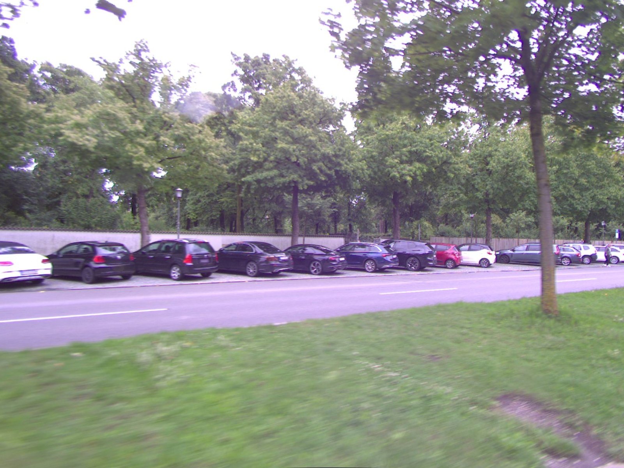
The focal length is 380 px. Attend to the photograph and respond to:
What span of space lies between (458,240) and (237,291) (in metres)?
38.9

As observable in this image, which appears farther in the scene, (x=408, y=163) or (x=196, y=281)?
(x=408, y=163)

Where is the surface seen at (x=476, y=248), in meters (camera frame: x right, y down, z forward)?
(10.83, 0.89, 24.65)

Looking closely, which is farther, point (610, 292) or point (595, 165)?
point (595, 165)

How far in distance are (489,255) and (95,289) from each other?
21822 millimetres

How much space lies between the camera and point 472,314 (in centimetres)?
639

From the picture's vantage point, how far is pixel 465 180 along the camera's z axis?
30.8 m

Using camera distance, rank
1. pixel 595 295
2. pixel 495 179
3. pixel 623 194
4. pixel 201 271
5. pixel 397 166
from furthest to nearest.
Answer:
1. pixel 623 194
2. pixel 495 179
3. pixel 397 166
4. pixel 201 271
5. pixel 595 295

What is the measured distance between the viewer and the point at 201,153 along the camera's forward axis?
751 inches

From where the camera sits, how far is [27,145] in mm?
19123

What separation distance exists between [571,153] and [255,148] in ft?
48.5

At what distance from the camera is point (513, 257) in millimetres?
28080

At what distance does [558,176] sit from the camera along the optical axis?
97.6ft

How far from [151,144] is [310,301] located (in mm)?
10932

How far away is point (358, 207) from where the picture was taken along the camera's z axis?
61.6 metres

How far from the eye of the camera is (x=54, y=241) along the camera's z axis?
26265mm

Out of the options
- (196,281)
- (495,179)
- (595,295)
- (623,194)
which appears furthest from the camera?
(623,194)

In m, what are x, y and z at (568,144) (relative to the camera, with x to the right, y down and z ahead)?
(4.61, -1.55, 6.66)

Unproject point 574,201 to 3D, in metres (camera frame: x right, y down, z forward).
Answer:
(21.31, -2.58, 30.03)

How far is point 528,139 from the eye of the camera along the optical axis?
601 centimetres

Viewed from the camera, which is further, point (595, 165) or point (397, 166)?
point (595, 165)

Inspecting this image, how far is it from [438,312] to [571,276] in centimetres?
1283

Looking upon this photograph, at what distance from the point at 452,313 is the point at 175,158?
15.9 metres
